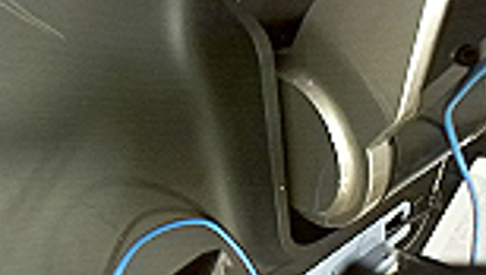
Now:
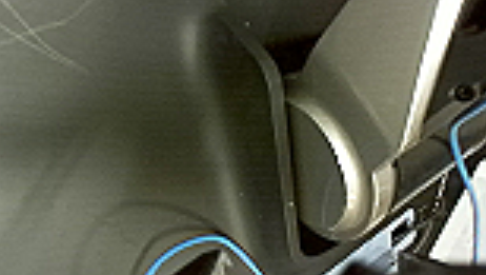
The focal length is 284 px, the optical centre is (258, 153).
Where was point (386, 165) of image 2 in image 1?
[382, 142]
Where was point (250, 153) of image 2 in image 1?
[240, 133]
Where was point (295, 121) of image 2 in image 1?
[286, 98]
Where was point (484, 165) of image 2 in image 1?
[479, 162]
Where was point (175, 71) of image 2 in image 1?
[160, 41]
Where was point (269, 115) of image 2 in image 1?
[260, 90]
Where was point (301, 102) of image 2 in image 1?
[293, 77]
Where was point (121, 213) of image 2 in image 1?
[100, 192]
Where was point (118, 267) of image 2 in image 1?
[97, 249]
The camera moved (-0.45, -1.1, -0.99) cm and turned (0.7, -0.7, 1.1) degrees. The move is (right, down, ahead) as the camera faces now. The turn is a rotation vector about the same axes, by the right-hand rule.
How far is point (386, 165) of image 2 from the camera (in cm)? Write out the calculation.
Same point in image 1: (382, 142)
Lens distortion: small
With the camera's turn undone = (382, 142) rotated by (-0.7, 0.7, -1.1) degrees = (386, 143)
Disparity in y = 143 - 165 = -22 px
Pixels from centre = 143 - 153 = -10 px
Depth = (focal length * move down - pixels from centre * move ahead) / disparity = (284 * (-1.1) - (-10) * (-0.99)) / (-22) = (-312.4 - 9.9) / (-22) = -322.3 / (-22) = 14.7 cm
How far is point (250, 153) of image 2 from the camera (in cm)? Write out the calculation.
Same point in image 1: (240, 133)
Lens distortion: small
With the camera's turn undone = (240, 133) rotated by (-0.7, 0.7, -1.1) degrees = (243, 137)
Disparity in y = 137 - 153 = -16 px
Pixels from centre = 137 - 153 = -16 px
Depth = (focal length * move down - pixels from centre * move ahead) / disparity = (284 * (-1.1) - (-16) * (-0.99)) / (-16) = (-312.4 - 15.84) / (-16) = -328.24 / (-16) = 20.5 cm
